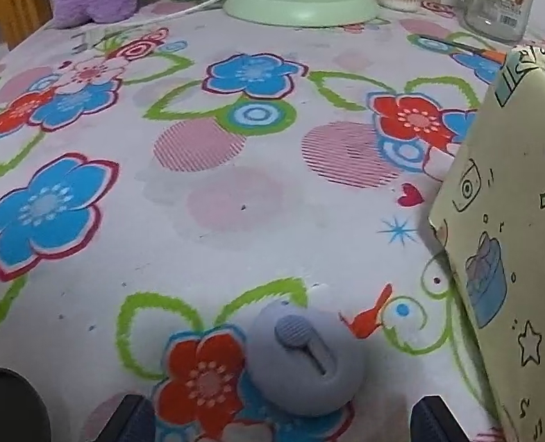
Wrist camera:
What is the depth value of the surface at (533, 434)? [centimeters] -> 9.6 centimeters
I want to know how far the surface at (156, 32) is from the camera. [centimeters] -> 40.1 centimeters
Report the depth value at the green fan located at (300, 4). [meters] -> 0.392 meters
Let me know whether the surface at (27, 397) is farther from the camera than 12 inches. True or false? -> False
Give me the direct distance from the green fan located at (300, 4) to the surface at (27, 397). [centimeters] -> 40.4 centimeters
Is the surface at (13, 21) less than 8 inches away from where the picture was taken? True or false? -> False
